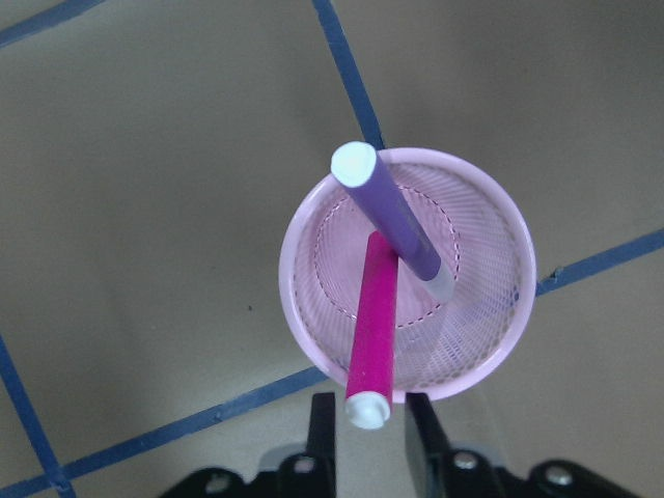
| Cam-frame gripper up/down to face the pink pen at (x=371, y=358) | Up |
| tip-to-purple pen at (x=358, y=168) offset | 0.00 meters to the left / 0.08 meters up / 0.01 meters back |
